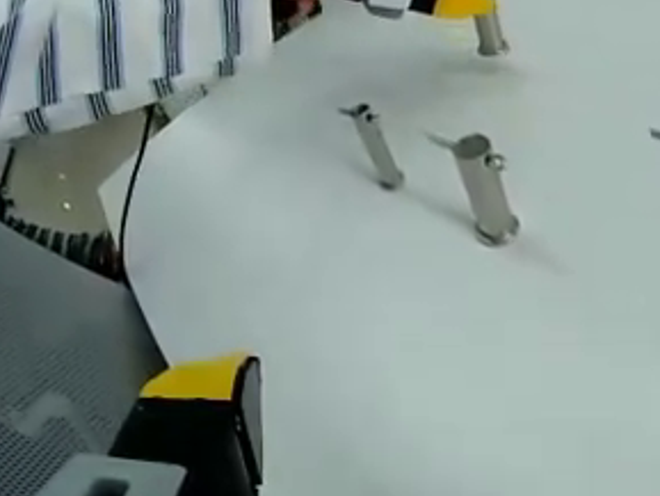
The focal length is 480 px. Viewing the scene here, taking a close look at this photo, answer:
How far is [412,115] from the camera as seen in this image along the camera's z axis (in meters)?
0.375

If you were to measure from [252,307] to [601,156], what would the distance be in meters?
0.245

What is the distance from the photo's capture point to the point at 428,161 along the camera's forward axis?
0.330 meters

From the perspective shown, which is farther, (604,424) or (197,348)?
(197,348)

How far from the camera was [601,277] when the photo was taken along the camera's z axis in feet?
0.707

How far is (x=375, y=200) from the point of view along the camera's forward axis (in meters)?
0.328

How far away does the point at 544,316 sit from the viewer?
0.220 metres

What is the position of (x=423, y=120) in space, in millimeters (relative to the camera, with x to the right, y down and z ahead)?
(72, -100, 366)

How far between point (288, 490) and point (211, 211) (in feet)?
0.815

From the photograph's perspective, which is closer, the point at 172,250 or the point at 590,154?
the point at 590,154

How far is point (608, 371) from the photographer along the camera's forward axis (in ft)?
0.611

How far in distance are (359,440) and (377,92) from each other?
11.97 inches

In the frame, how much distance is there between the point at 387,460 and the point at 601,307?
0.417ft

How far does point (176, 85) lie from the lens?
335 mm

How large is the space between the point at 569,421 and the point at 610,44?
0.318m

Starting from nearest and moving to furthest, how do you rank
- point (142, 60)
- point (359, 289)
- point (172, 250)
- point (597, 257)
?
point (597, 257) < point (359, 289) < point (142, 60) < point (172, 250)

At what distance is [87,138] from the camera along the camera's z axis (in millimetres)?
3312

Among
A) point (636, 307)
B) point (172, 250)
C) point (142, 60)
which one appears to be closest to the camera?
point (636, 307)

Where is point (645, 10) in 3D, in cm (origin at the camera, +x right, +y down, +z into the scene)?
(28.5, -22.0, 34.0)

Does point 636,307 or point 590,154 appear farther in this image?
point 590,154

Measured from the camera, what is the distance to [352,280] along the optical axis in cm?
29.2

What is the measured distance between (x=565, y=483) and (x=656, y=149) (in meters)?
0.208

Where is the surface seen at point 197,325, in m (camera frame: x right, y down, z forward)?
(-0.095, 0.055, 0.328)
